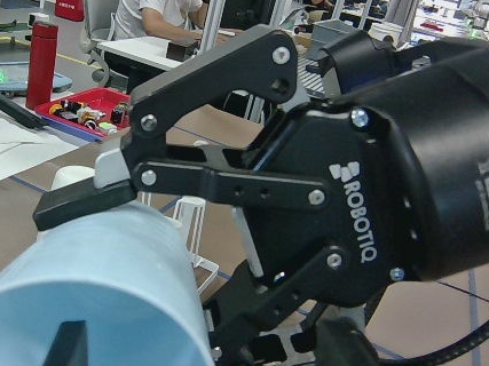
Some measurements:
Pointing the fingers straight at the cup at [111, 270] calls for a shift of 27 millimetres left and 29 millimetres up.
